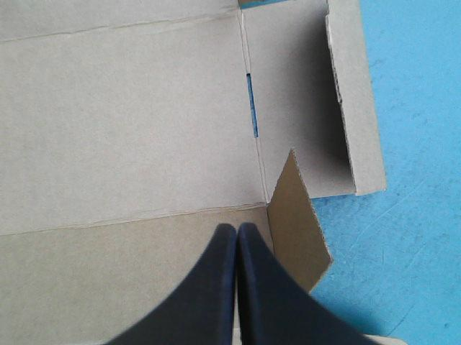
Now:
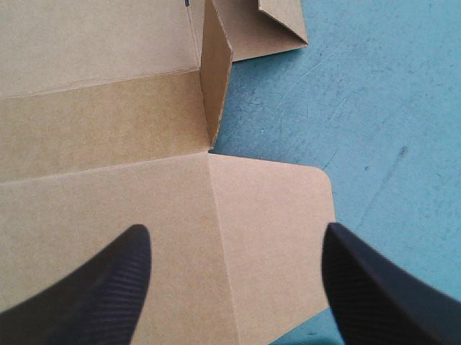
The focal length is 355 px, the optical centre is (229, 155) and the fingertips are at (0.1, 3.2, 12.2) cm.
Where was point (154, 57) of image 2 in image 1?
[219, 189]
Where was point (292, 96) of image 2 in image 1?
[366, 239]
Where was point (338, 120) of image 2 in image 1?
[416, 269]
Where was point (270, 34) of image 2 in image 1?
[345, 174]
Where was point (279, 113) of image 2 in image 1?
[351, 258]
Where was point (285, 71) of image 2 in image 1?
[359, 210]
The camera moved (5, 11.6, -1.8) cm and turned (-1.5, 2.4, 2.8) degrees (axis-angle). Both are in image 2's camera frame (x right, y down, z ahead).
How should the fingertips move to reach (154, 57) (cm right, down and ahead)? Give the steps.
Match in image 1: (219, 189)
Lens distortion: small
Without the rotation = (219, 189) rotated by (1.5, -2.4, -2.8) degrees = (206, 181)
Parallax in y = 181 - 57 = 124 px
Pixels from centre = 181 - 155 = 26 px
Depth = (focal length · move down - pixels from centre · move ahead) / parallax = (355 · 11.6 - 26 · (-1.8)) / 124 = (4118 - (-46.8)) / 124 = 4164.8 / 124 = 33.6 cm
Right of the camera = (x - centre x) · depth / focal length = (154 - 229) · 33.6 / 355 = -7.1 cm
Down from the camera = (y - centre y) · depth / focal length = (57 - 155) · 33.6 / 355 = -9.3 cm
From the fingertips = (right, down, depth) - fingertips = (-7.1, -9.3, 33.6) - (0.1, 3.2, 12.2) = (-7.2, -12.5, 21.4) cm
Between the fingers? no
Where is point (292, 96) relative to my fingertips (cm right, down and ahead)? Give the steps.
Match in image 1: (366, 239)
Lens distortion: small
Without the rotation = (366, 239) rotated by (1.5, -2.4, -2.8) degrees = (352, 222)
Parallax in y = 222 - 96 = 126 px
Pixels from centre = 222 - 155 = 67 px
Depth = (focal length · move down - pixels from centre · move ahead) / parallax = (355 · 11.6 - 67 · (-1.8)) / 126 = (4118 - (-120.6)) / 126 = 4238.6 / 126 = 33.6 cm
Right of the camera = (x - centre x) · depth / focal length = (292 - 229) · 33.6 / 355 = 6.0 cm
Down from the camera = (y - centre y) · depth / focal length = (96 - 155) · 33.6 / 355 = -5.6 cm
From the fingertips = (right, down, depth) - fingertips = (6.0, -5.6, 33.6) - (0.1, 3.2, 12.2) = (5.9, -8.8, 21.4) cm
Between the fingers? no
